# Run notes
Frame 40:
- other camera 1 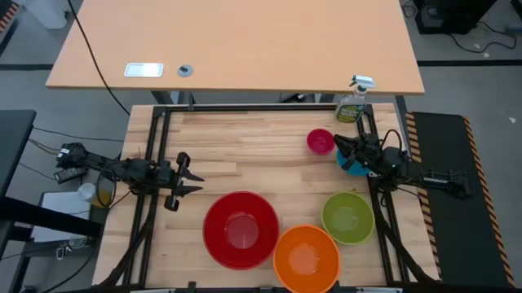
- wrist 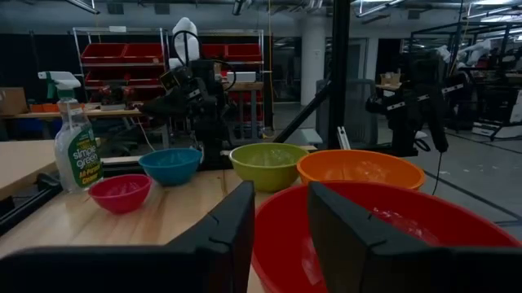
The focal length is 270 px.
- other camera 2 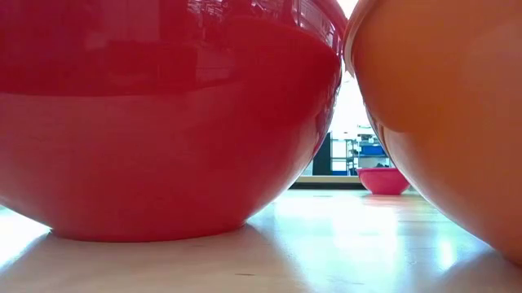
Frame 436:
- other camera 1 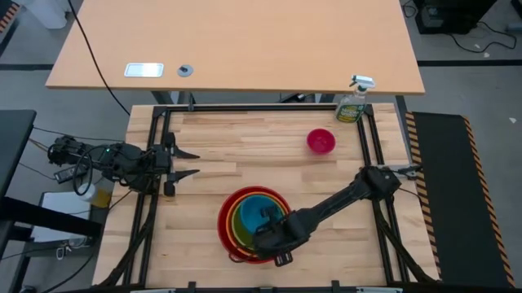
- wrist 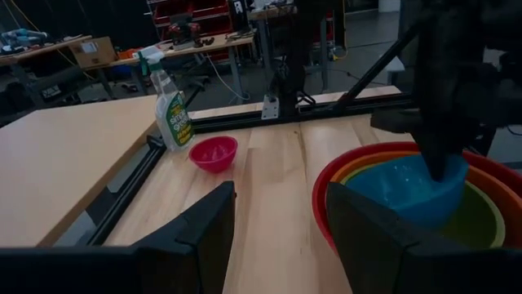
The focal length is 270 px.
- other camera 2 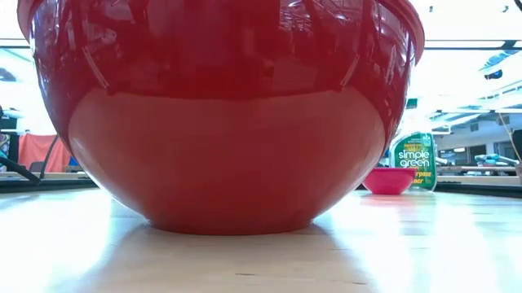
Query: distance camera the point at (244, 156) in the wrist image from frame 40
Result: Approximately 0.659 m.
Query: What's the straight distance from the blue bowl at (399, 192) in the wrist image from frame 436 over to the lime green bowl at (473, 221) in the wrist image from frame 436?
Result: Approximately 0.086 m.
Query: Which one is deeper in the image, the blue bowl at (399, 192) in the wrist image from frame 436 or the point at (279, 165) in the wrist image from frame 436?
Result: The point at (279, 165) in the wrist image from frame 436.
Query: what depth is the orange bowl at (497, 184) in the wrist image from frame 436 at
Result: Approximately 0.320 m.
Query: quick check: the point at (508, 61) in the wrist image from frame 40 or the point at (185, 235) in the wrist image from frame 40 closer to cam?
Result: The point at (185, 235) in the wrist image from frame 40.
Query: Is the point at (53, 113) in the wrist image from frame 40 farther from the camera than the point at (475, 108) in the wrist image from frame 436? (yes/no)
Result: Yes.
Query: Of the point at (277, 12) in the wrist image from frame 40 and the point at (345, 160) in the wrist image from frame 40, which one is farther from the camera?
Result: The point at (277, 12) in the wrist image from frame 40.
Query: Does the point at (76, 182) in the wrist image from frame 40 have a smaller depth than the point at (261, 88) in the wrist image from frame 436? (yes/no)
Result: Yes.
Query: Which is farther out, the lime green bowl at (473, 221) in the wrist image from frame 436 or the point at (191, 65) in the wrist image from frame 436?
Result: The point at (191, 65) in the wrist image from frame 436.
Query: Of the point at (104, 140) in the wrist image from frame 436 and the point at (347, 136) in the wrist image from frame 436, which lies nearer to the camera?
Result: The point at (347, 136) in the wrist image from frame 436.
